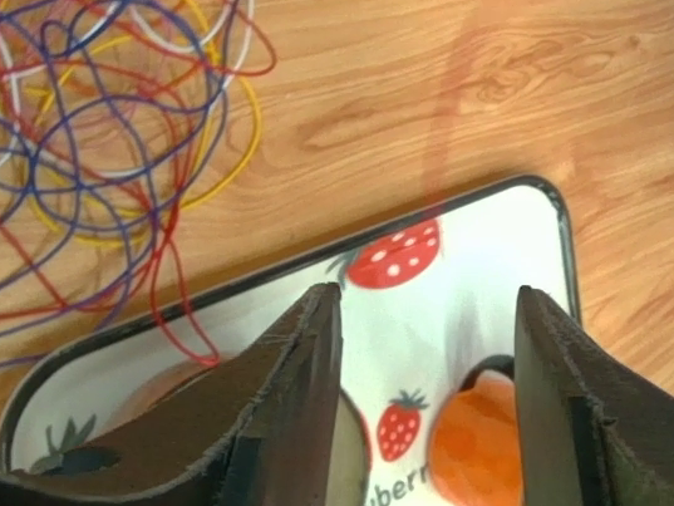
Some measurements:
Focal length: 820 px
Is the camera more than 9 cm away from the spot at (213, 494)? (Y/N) N.
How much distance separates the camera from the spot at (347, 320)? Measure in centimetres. It's roughly 45.5 cm from the lens.
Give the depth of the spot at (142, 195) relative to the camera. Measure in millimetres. About 383 mm.
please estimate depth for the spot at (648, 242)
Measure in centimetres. It's about 60.6 cm away.
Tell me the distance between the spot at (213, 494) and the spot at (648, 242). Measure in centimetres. Close to 59.6 cm.
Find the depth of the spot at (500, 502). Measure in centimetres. Maybe 44.4 cm.
